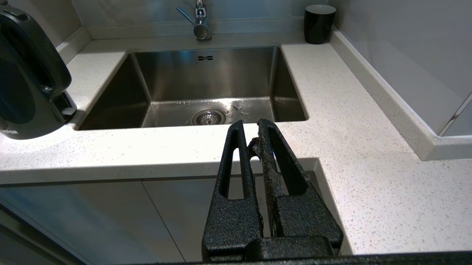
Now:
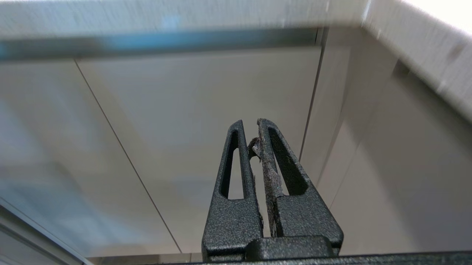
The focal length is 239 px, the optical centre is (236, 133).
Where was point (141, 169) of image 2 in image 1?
[172, 228]
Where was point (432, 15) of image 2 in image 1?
[336, 202]
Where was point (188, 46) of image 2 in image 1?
[212, 176]
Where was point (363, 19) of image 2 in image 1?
[314, 170]
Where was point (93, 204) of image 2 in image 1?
[132, 247]
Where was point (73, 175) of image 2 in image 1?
[122, 232]
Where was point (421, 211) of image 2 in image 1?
out of view
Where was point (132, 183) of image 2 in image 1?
[164, 236]
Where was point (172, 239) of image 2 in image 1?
out of view
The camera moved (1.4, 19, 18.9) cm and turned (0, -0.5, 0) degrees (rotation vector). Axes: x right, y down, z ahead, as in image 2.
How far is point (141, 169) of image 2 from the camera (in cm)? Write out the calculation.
In image 1: (172, 228)
Lens distortion: small
With the camera's turn undone = (172, 228) rotated by (0, 0.5, 0) degrees = (174, 228)
Shift in y = 228 - 169 = 59 px
Pixels from centre = 228 - 133 = 95 px
Depth = (focal length · move down - pixels from centre · move ahead) / shift = (239 · 19 - 95 · 18.9) / 59 = (4541 - 1795.5) / 59 = 2745.5 / 59 = 46.5 cm
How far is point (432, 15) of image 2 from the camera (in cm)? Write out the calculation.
In image 1: (336, 202)
Lens distortion: small
With the camera's turn undone = (336, 202) rotated by (0, 0.5, 0) degrees = (338, 202)
Shift in y = 202 - 15 = 187 px
Pixels from centre = 202 - 133 = 69 px
Depth = (focal length · move down - pixels from centre · move ahead) / shift = (239 · 19 - 69 · 18.9) / 187 = (4541 - 1304.1) / 187 = 3236.9 / 187 = 17.3 cm
